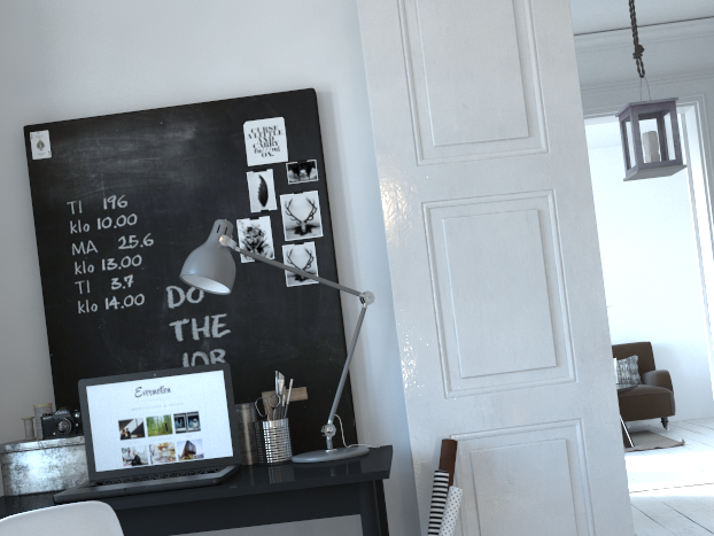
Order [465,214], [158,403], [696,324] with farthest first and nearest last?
[696,324], [465,214], [158,403]

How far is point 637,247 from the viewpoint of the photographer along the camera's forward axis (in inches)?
402

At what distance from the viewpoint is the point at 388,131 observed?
3151 mm

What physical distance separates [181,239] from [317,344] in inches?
21.7

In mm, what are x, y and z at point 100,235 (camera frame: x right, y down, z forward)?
(-823, -102, 3288)

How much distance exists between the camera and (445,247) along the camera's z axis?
3.14 meters

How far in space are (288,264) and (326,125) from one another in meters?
0.47

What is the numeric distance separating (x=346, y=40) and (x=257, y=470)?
4.66 ft

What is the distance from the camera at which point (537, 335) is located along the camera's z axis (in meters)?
3.14

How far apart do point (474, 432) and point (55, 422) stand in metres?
1.24

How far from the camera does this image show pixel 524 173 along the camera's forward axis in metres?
3.19

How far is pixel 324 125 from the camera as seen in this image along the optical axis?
131 inches

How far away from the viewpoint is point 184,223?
10.8 ft

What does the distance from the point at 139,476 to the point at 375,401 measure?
2.65 ft

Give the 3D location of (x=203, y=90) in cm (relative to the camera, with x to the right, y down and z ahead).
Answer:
(-50, -58, 337)

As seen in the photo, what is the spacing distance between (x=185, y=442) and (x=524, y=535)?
1.07m

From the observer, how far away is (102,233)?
129 inches

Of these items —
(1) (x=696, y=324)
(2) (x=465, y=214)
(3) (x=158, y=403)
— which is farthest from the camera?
(1) (x=696, y=324)

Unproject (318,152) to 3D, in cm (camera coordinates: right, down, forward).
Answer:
(-12, -37, 327)

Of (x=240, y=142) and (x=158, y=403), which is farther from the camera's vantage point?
(x=240, y=142)

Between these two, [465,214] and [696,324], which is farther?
[696,324]

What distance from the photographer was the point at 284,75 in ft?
11.0
